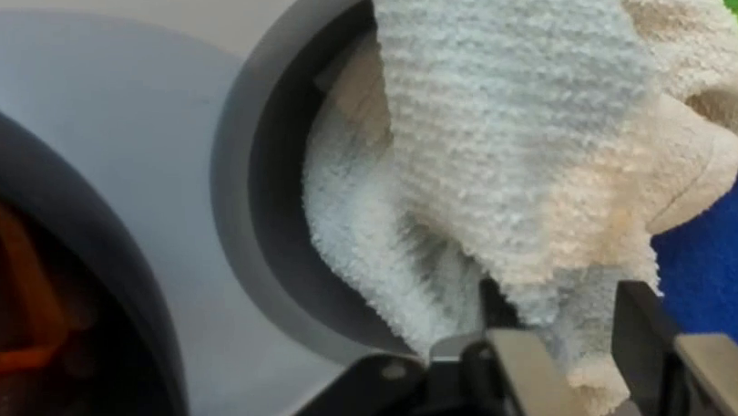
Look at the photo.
How far away from the viewer does the sink located at (233,192) sit? No need to be exact.
I'd say 22 centimetres.
Which is nearest the camera out of the spot at pixel (25,185) and the spot at pixel (303,175)?
The closer one is the spot at pixel (25,185).
Would the spot at pixel (356,400) be more than 5 centimetres from the camera in this shot? Yes or no?
Yes
Distance of the spot at pixel (181,94) relative to the sink located at (233,192)? No need to be exact.
Close to 4 centimetres.
Depth reading at the spot at pixel (272,88)? No need to be exact.
Approximately 21 centimetres.
If I drew a straight line from the spot at pixel (82,57) to the spot at pixel (272,88), how long would it be? No need to be exact.
The distance is about 5 centimetres.
depth from camera for the spot at pixel (181,94)
No need to be exact.
21 centimetres.
What's the as-the-crow-flies distance from the spot at pixel (303,175) to the spot at pixel (435,392)? No need to be exact.
Roughly 12 centimetres in a straight line.
